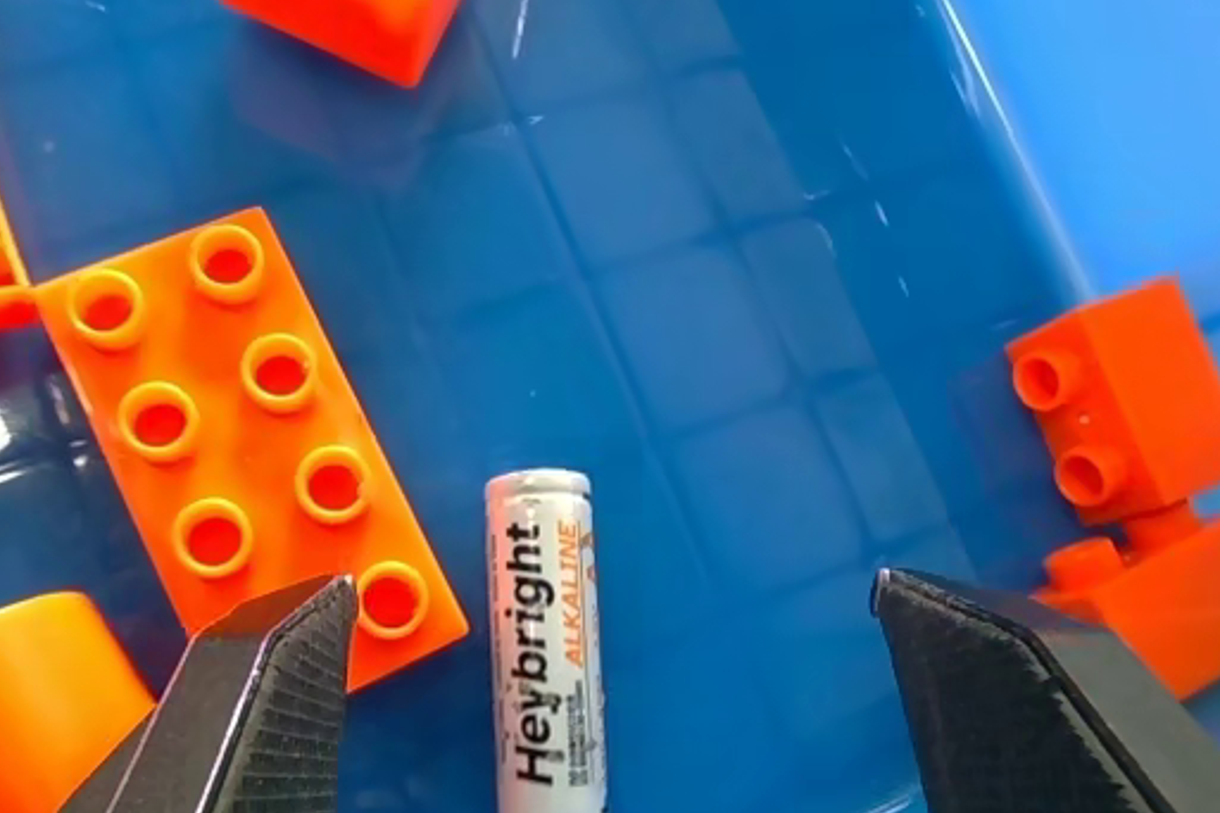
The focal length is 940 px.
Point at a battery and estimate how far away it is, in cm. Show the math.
Pixel: (550, 662)
Endpoints: (493, 666), (600, 662)
Apparent size = sqrt((600 - 493)**2 + (666 - 662)**2) = 107 px
True size ~ 1.4 cm
Distance = focal length * true size / apparent size = 940 * 1.4 / 107 = 12.3 cm
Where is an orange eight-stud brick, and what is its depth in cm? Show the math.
Pixel: (248, 424)
Endpoints: (134, 519), (360, 409)
Apparent size = sqrt((360 - 134)**2 + (519 - 409)**2) = 251 px
True size ~ 3.0 cm
Distance = focal length * true size / apparent size = 940 * 3.0 / 251 = 11.2 cm
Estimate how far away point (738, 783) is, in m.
0.137
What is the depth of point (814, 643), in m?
0.142
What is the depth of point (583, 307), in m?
0.143
